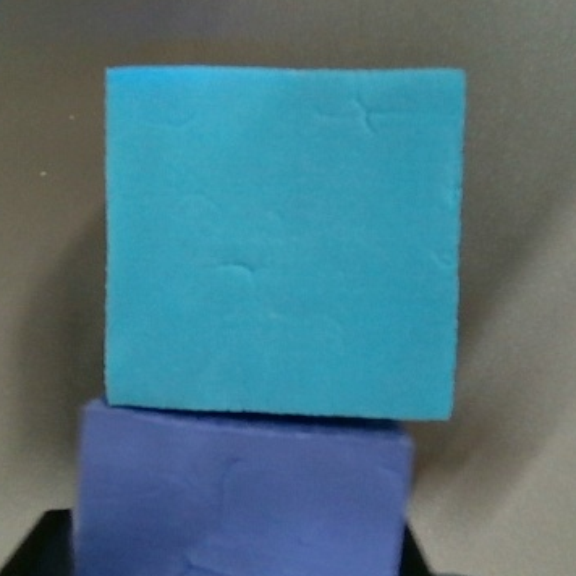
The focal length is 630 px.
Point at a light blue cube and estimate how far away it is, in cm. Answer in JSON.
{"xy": [283, 238], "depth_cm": 10.4}
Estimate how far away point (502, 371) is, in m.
0.159
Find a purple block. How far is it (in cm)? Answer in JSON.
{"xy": [237, 546], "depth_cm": 10.7}
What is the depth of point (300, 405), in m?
0.106
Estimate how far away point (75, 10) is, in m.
0.160
